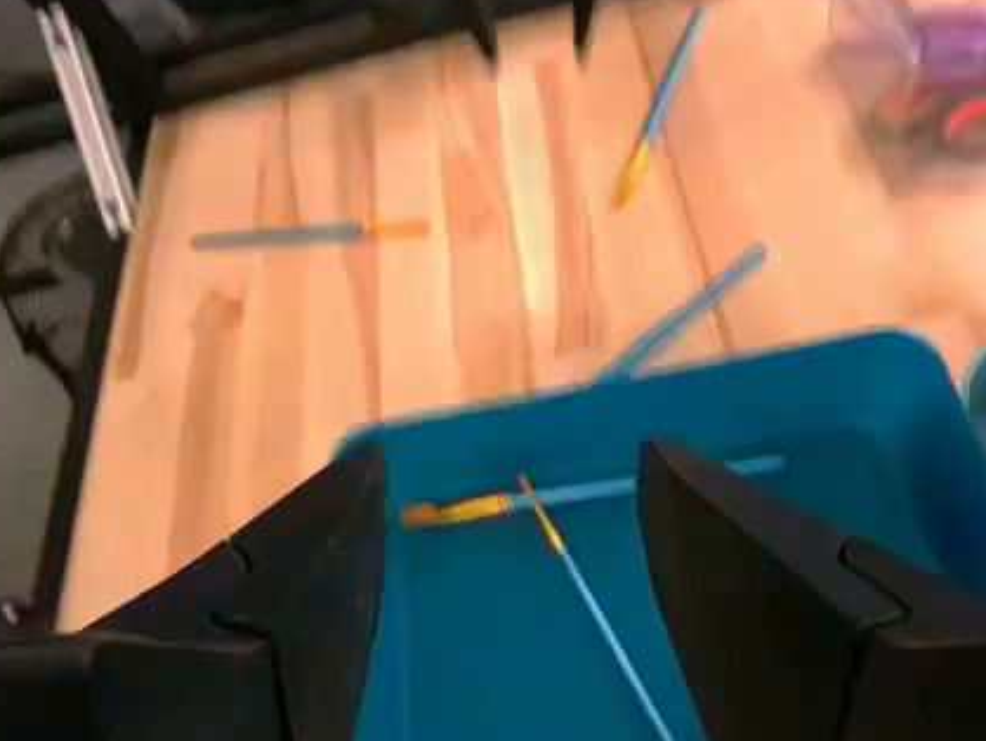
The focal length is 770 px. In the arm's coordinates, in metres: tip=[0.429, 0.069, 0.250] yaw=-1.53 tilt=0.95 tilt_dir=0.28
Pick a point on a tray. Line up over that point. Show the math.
Tray: at (498, 699)
Where the gripper would land: (675, 708)
Offset right in the image ~ -0.075 m
Offset up in the image ~ 0.005 m
Image right, in the arm's axes = (cos(yaw), sin(yaw)) = (cos(-1.53), sin(-1.53)) = (0.041, -0.999)
Image up, in the arm's axes = (-sin(yaw), cos(yaw)) = (0.999, 0.041)
Move = offset right * image right + offset up * image up = -0.075 * (0.041, -0.999) + 0.005 * (0.999, 0.041) = (0.002, 0.075) m
New position = tip + move = (0.429, 0.069) + (0.002, 0.075) = (0.431, 0.144) m
Length of the move = sqrt(0.002**2 + 0.075**2) = 0.075 m
Already lined up (within 0.02 m)? 0.075 >= 0.02, so no
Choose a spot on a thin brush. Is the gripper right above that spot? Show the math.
Thin brush: at (557, 541)
Where the gripper would land: (675, 708)
Offset right in the image ~ -0.043 m
Offset up in the image ~ 0.072 m
Image right, in the arm's axes = (cos(yaw), sin(yaw)) = (cos(-1.53), sin(-1.53)) = (0.041, -0.999)
Image up, in the arm's axes = (-sin(yaw), cos(yaw)) = (0.999, 0.041)
Move = offset right * image right + offset up * image up = -0.043 * (0.041, -0.999) + 0.072 * (0.999, 0.041) = (0.070, 0.046) m
New position = tip + move = (0.429, 0.069) + (0.070, 0.046) = (0.499, 0.115) m
Length of the move = sqrt(0.070**2 + 0.046**2) = 0.084 m
Lined up (within 0.02 m)? 0.084 >= 0.02, so no
